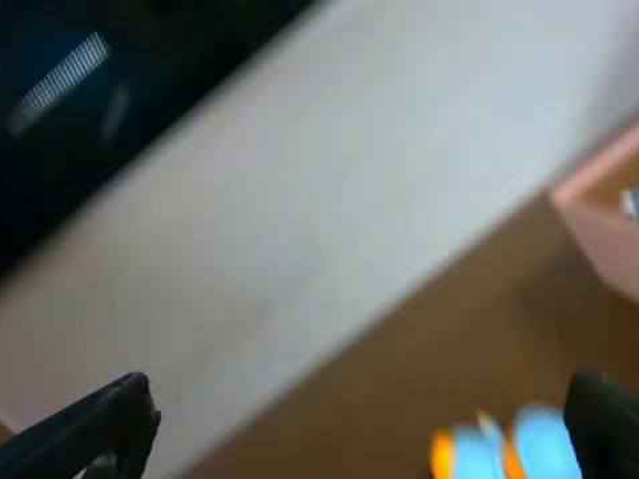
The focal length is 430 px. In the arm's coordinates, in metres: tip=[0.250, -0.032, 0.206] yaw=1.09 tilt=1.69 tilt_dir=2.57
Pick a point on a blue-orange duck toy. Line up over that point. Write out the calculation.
Blue-orange duck toy: pixel (474, 453)
Spot straight below the gripper: below the picture
Offset right in the picture ≈ -0.040 m
Offset up in the picture ≈ 0.150 m
Picture right, in the arm's axes = (cos(yaw), sin(yaw)) = (cos(1.09), sin(1.09)) = (0.462, 0.887)
Picture up, in the arm's axes = (-sin(yaw), cos(yaw)) = (-0.887, 0.462)
Move = offset right × picture right + offset up × picture up = -0.040 × (0.462, 0.887) + 0.150 × (-0.887, 0.462) = (-0.152, 0.034) m
New position = tip + move = (0.250, -0.032) + (-0.152, 0.034) = (0.098, 0.002) m
Distance to move = √((-0.152)² + 0.034²) = 0.156 m
Lined up before moving (within 0.02 m)? 0.156 ≥ 0.02, so no
